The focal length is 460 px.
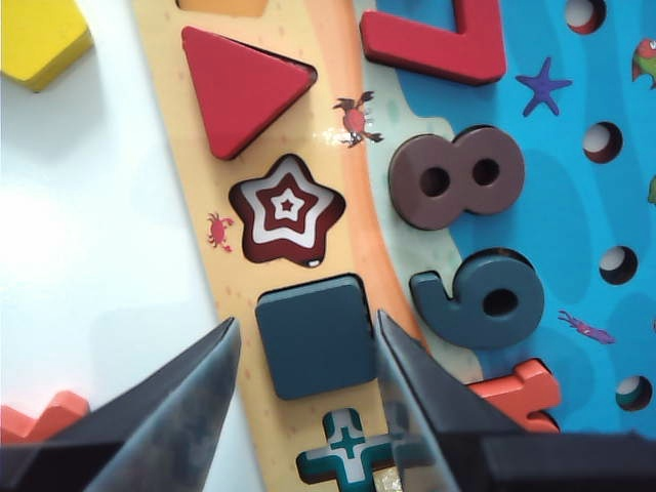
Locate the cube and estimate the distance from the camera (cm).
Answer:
(315,334), 13.9 cm

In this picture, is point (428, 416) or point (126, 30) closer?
point (428, 416)

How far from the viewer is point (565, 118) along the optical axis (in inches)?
5.43

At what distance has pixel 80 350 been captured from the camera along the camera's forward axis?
5.52 inches

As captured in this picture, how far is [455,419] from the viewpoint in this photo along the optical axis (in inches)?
2.65

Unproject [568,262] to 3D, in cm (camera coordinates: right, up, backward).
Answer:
(7.2, -0.6, -14.4)

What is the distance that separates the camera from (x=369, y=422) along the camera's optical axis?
15.1 cm

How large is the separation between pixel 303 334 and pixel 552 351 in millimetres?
79

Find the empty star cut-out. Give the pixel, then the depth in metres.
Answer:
(288, 210), 0.144 metres

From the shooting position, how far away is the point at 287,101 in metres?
0.128

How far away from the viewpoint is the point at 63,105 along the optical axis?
132 mm

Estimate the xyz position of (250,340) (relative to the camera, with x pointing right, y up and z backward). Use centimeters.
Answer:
(-2.6, -3.0, -14.6)

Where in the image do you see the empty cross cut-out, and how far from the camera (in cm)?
[349,451], 15.7 cm

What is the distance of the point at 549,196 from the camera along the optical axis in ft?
0.463

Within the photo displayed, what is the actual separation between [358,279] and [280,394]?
42 millimetres

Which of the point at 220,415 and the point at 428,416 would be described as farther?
the point at 220,415

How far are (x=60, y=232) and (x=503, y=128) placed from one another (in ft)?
0.435

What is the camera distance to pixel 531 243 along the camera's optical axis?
14.3 cm

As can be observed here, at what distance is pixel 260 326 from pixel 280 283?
0.014m

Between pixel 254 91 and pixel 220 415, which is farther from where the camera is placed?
pixel 254 91
